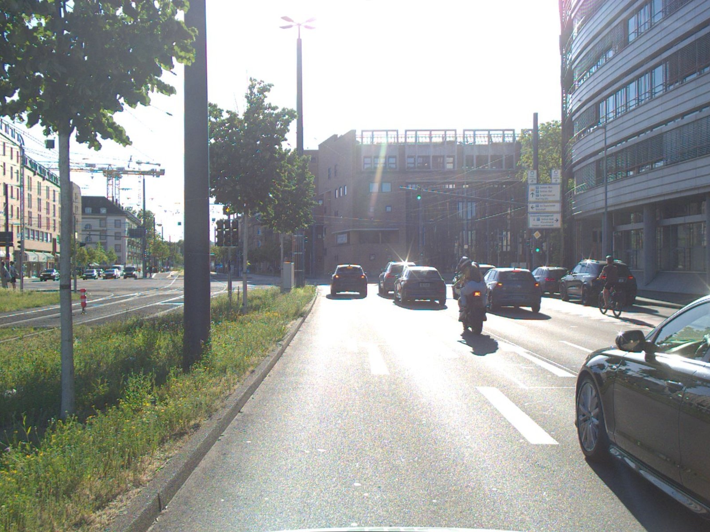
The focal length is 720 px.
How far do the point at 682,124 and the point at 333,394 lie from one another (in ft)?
93.0

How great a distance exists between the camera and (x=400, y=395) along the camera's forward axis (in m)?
8.39

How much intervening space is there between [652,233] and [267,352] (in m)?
29.9

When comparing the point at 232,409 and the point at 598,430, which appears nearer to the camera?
the point at 598,430

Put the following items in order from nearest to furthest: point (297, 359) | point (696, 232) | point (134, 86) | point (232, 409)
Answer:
point (134, 86) → point (232, 409) → point (297, 359) → point (696, 232)

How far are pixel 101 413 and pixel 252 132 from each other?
11.3m

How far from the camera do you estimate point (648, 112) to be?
3483 cm

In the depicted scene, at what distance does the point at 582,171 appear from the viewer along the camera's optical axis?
4528 cm

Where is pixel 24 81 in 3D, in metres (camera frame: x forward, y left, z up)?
(6.06, 2.78, 1.48)

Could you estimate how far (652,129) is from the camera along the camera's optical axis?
1367 inches

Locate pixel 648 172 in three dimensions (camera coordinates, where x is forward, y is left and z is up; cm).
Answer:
(3484, -1434, 436)

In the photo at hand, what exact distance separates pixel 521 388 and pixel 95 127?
5.76 m

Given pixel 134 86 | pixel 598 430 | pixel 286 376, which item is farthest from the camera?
pixel 286 376

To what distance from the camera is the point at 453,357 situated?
11.9m

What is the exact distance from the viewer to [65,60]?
242 inches

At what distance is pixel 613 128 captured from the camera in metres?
39.0

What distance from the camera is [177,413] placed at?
21.0ft

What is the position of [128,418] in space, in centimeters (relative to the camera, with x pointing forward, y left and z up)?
(602, 189, -122)

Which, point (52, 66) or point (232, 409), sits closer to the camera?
point (52, 66)

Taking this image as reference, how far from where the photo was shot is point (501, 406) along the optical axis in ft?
25.7

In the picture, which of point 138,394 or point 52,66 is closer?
point 52,66

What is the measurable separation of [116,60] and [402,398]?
4598 millimetres

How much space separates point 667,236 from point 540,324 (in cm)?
2089
